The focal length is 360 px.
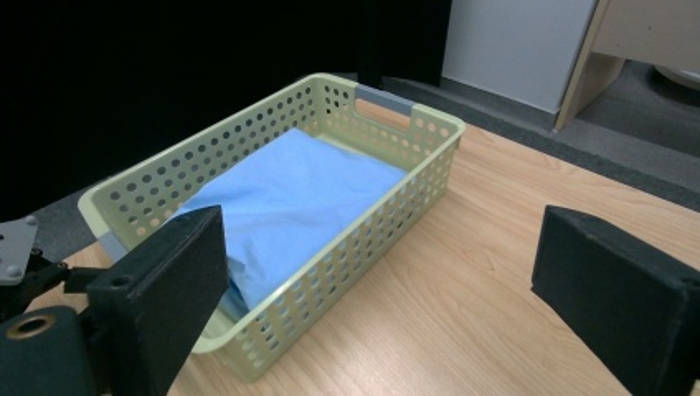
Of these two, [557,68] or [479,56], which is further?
[479,56]

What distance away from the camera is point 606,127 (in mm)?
1436

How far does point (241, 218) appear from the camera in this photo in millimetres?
320

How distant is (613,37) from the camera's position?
117.0 centimetres

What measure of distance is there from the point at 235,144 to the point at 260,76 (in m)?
1.25

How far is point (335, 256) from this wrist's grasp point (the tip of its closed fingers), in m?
0.15

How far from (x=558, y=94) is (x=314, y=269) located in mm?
1482

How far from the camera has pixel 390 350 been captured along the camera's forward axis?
27.2cm

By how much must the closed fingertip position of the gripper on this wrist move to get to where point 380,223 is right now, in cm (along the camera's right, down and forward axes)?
(1.7, 1.5, 18.6)

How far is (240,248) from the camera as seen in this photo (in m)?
0.26

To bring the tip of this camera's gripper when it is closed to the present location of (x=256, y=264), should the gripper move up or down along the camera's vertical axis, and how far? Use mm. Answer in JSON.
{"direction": "down", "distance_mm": 41}

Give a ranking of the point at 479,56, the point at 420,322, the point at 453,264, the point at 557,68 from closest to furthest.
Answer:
the point at 420,322 < the point at 453,264 < the point at 557,68 < the point at 479,56

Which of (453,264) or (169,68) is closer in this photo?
(453,264)

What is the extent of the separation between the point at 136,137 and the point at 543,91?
1.58 meters

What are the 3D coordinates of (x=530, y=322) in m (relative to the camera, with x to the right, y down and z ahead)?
(0.141, 0.097, 0.278)

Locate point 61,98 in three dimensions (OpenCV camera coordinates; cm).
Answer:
(-89.3, -30.9, 110.6)

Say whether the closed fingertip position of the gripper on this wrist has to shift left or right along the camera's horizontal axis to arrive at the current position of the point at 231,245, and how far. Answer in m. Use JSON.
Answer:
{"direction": "left", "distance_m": 0.095}

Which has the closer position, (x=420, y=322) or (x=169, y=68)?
(x=420, y=322)

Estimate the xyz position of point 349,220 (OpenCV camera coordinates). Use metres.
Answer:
(0.000, 0.019, 0.294)

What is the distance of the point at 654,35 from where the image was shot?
3.607 ft

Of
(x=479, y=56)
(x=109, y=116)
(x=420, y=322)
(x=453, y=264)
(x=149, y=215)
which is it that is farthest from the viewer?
(x=479, y=56)

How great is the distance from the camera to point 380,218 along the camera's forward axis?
28.8 centimetres

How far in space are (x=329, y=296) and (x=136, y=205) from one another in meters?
0.21

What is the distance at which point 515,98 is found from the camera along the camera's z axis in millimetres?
1516

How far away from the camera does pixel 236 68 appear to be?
144.2 cm

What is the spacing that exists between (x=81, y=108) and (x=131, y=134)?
0.17 metres

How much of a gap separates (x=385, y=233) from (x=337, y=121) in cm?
20.0
